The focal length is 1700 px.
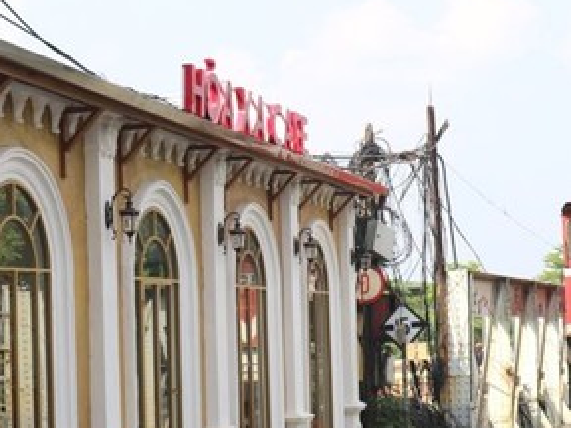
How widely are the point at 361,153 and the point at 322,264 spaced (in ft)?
26.3

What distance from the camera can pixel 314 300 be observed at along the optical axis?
22166 millimetres

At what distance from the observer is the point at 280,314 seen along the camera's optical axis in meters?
20.3

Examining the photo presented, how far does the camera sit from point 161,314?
16.5 metres

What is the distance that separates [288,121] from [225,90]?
2547 millimetres

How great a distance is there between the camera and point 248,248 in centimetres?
1935

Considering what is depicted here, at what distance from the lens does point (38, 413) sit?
13511 mm

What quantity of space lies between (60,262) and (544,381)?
825 inches

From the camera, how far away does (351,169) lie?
30636mm

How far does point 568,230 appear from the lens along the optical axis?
28495mm

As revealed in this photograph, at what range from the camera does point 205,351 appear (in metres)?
17.6

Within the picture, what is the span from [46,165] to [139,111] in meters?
1.16

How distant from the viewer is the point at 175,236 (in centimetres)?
1687

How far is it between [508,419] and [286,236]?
9601 mm

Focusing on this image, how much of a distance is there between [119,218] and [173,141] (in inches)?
61.3

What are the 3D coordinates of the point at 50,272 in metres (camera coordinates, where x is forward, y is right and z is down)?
(13.82, -1.92, 0.48)

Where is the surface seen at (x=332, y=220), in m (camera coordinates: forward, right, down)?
(23.31, 0.64, 0.10)

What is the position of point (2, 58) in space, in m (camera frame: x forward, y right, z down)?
(12.01, -2.00, -1.10)
